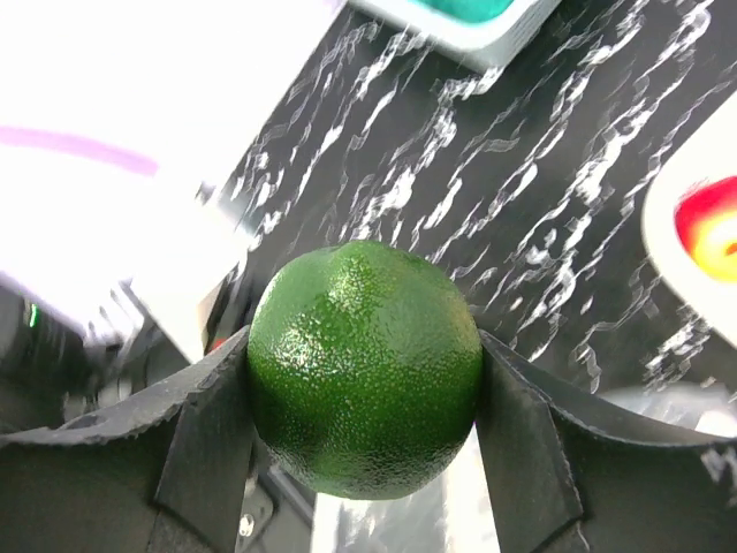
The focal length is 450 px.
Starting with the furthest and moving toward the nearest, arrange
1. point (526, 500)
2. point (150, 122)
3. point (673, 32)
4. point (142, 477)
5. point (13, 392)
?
point (150, 122), point (673, 32), point (13, 392), point (526, 500), point (142, 477)

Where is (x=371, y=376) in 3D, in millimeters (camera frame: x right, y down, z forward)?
(0, 21, 103)

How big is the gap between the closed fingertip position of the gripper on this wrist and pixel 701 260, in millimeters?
280

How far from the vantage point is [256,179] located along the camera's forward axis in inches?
22.90

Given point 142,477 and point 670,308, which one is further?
point 670,308

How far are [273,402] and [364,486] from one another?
0.031 metres

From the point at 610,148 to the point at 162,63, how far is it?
0.502 meters

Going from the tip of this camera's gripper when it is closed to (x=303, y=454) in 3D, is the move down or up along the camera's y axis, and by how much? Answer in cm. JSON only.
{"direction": "down", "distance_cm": 2.3}

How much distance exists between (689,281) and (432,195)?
25.0 centimetres

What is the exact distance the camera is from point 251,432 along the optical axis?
0.123 m

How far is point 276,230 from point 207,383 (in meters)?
0.466

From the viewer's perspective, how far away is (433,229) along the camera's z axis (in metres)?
0.463

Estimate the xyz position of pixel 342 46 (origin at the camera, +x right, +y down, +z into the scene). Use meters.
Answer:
(-0.039, -0.299, 0.571)

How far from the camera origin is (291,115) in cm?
58.0

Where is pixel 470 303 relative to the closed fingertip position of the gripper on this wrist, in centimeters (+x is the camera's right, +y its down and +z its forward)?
(9.5, 0.2, 28.2)

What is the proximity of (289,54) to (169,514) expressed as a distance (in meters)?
0.646

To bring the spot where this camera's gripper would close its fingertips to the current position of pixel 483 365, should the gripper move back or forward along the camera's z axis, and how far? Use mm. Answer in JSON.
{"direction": "back", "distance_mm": 25}

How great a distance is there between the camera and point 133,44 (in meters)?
0.498

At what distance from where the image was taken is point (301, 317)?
0.358ft

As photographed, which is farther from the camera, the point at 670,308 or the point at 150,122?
the point at 150,122

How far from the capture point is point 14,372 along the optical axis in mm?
173

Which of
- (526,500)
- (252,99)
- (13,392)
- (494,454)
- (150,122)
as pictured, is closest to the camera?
(526,500)

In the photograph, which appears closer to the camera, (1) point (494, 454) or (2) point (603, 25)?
(1) point (494, 454)

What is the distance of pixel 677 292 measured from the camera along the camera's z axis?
1.173 feet

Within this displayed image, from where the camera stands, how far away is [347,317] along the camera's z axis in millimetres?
106

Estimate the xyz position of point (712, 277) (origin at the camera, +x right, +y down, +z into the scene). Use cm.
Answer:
(23.2, -0.3, 30.5)

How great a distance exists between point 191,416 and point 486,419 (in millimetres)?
76
